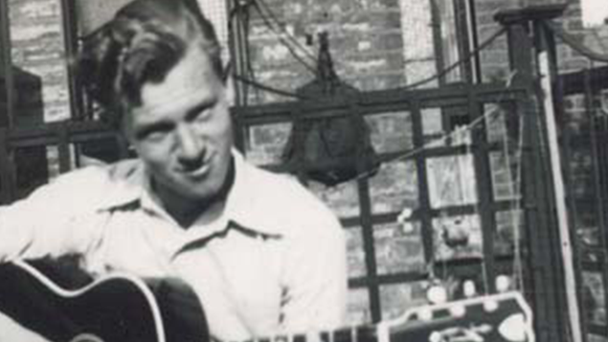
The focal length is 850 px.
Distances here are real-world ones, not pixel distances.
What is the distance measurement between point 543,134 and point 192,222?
4.45 feet

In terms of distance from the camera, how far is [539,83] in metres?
3.04

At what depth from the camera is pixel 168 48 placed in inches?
82.6

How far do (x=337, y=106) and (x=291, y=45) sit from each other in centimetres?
130

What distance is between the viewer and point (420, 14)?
5.27 m

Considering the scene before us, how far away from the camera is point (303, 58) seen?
4.12 m

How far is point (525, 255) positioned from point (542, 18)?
87 cm

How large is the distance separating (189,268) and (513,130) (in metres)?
1.36

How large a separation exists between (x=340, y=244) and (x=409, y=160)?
4.55ft

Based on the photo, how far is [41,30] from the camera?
424 centimetres

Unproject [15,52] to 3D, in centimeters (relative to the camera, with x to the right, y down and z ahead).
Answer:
(-145, -60, 422)

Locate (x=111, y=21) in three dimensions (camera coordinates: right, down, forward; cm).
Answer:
(-50, -39, 218)

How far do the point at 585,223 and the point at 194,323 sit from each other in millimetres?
3157

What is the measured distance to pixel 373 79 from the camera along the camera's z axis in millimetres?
4142

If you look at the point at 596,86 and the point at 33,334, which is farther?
the point at 596,86

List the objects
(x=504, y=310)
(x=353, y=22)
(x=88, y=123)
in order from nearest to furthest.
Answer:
(x=504, y=310) → (x=88, y=123) → (x=353, y=22)

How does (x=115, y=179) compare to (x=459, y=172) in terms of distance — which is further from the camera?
(x=459, y=172)

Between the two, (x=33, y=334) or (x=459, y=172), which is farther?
(x=459, y=172)

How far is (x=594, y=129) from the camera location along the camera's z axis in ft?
10.4

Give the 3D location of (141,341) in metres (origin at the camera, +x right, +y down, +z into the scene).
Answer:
(-0.40, 0.42, 2.07)

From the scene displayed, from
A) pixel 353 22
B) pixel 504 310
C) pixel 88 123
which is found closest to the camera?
pixel 504 310

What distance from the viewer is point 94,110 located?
12.3 feet

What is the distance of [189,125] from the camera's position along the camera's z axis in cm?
209
